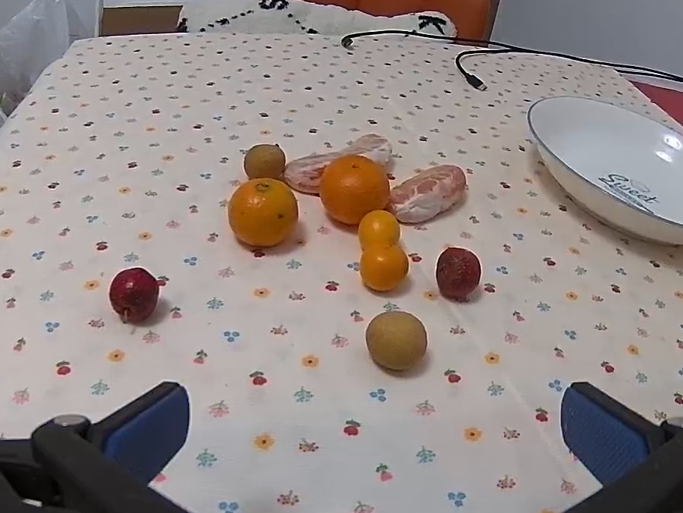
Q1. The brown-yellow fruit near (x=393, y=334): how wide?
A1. 27mm

